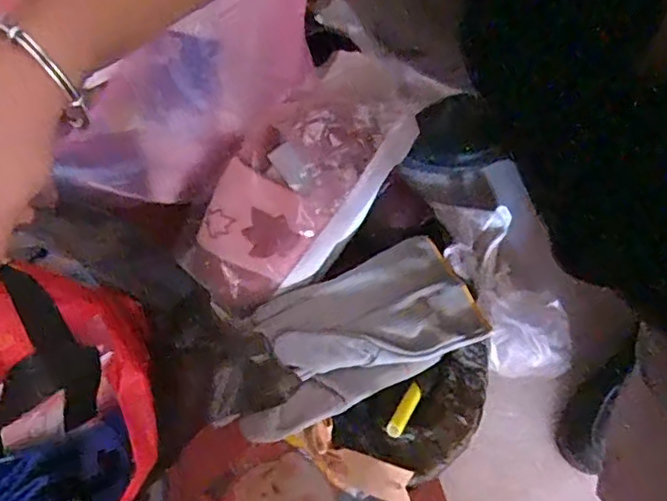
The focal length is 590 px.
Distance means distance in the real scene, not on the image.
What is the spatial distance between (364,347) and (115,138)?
0.982 feet

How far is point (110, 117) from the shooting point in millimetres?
501

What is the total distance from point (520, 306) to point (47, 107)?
531 millimetres

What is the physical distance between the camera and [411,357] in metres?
0.572

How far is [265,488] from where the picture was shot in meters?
0.602

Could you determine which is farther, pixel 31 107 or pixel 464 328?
pixel 464 328

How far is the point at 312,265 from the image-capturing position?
1.961 ft

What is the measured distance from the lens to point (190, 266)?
62.6 cm

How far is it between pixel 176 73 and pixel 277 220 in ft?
0.526

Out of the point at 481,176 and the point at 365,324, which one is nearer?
the point at 365,324

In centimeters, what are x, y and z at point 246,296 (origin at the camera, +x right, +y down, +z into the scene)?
(-8.9, 4.7, 59.7)

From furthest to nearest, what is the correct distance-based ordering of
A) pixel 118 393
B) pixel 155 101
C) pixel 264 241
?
pixel 264 241 > pixel 155 101 > pixel 118 393

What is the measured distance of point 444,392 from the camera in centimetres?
59.6

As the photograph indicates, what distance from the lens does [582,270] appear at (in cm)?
67.2

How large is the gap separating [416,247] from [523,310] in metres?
0.144

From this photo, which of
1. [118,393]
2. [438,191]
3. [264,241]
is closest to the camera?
[118,393]

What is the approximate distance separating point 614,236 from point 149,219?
1.691 ft

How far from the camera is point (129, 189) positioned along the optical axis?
0.559m

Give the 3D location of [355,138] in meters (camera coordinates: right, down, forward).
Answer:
(0.020, -0.102, 0.534)

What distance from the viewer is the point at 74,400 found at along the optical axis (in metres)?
0.430

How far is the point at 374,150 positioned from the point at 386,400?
0.800ft

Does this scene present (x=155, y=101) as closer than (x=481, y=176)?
Yes

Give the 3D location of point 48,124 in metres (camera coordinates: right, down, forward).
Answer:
(-0.143, -0.063, 0.294)
